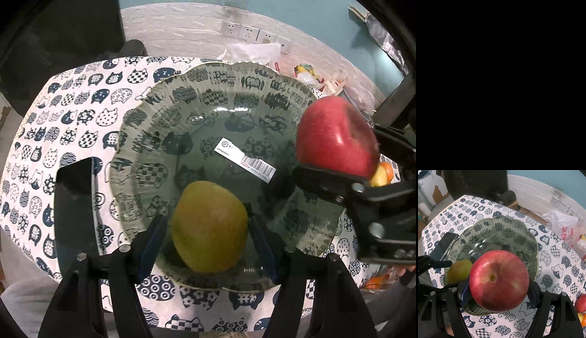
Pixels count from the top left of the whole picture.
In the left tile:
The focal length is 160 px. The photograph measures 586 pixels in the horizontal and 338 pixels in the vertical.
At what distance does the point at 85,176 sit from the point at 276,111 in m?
0.274

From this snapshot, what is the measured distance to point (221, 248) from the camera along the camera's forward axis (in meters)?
0.102

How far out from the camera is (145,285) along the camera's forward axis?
0.129m

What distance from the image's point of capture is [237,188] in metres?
0.176

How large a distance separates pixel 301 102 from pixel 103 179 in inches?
10.65

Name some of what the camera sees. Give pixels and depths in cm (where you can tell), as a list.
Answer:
- clear glass plate (167, 94)
- black phone (74, 208): 14.6 cm
- yellow-green mango (209, 226): 10.6 cm
- barcode sticker (244, 160): 18.4 cm

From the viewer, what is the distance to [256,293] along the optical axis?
0.438 feet

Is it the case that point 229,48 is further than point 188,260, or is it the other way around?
point 229,48

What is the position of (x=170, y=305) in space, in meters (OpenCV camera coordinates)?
(-0.038, 0.134, 0.121)

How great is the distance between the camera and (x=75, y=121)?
200mm

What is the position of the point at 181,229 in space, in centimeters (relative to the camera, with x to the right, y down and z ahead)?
(-1.8, 3.9, 10.9)

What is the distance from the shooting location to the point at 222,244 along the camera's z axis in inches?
4.04

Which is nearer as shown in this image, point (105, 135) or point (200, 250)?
point (200, 250)

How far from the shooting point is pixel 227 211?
0.113m

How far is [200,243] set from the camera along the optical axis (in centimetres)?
10.2

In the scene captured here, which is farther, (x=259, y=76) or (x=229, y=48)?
(x=229, y=48)

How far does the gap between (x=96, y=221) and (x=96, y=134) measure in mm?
135

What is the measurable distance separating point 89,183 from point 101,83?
20.6cm
